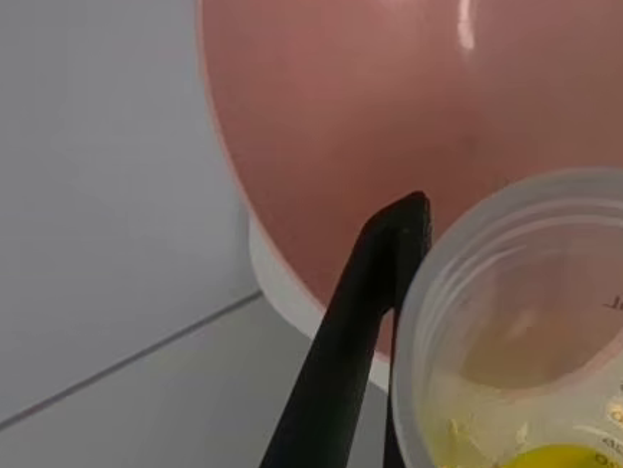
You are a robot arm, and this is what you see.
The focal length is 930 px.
1. whats closer to the camera pixel [110, 258] or the pink bowl seen at [438, 23]
The pink bowl seen at [438, 23].
2. Pixel [6, 238] is how far from the camera? Give it in centimeters.
About 32.7 cm.
